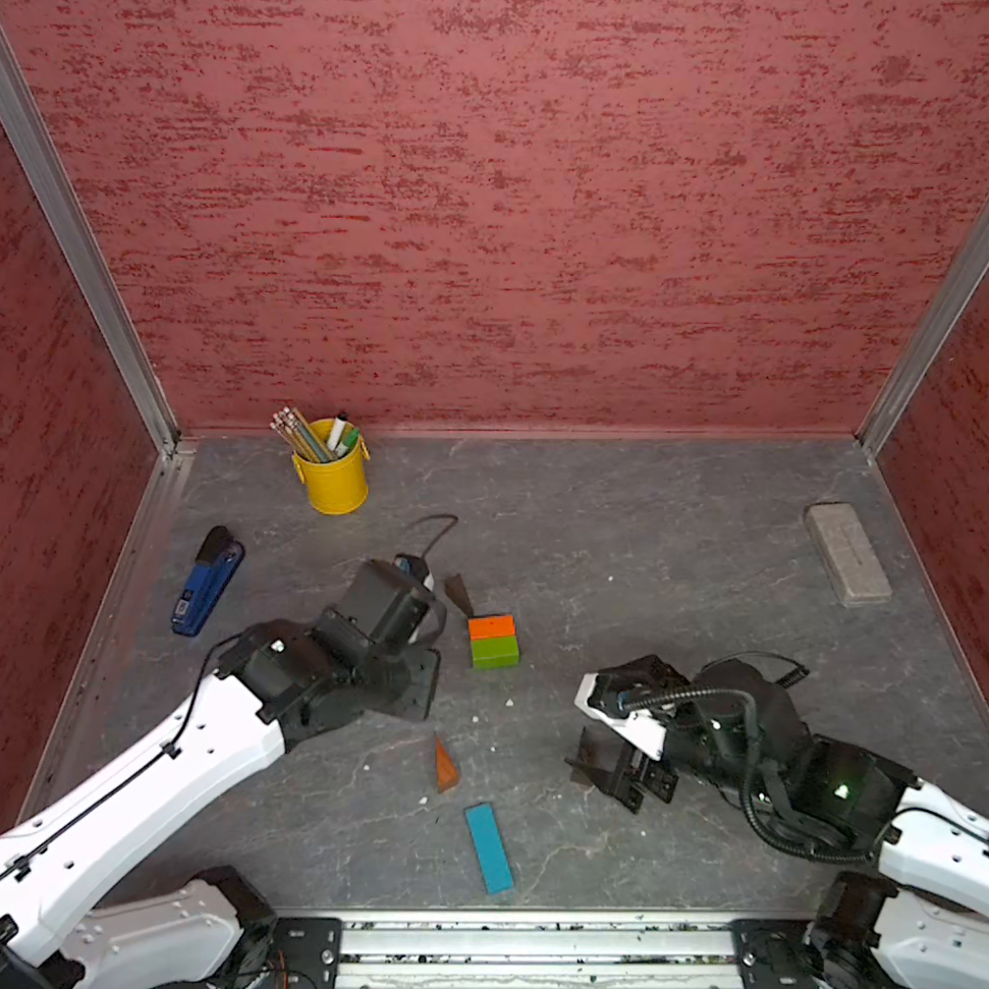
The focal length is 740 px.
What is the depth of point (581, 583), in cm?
105.6
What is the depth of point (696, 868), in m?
0.818
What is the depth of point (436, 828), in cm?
84.1
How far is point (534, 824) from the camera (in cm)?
84.7
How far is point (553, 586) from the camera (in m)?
1.048
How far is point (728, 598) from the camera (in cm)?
104.5
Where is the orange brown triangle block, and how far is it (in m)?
(448, 773), 0.851 m
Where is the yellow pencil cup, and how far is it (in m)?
(337, 485), 1.099 m
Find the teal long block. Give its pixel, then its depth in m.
(484, 824), 0.834 m
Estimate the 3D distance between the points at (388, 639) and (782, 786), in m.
0.328
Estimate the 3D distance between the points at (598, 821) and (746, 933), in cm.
18.3
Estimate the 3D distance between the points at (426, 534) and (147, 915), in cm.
63.1
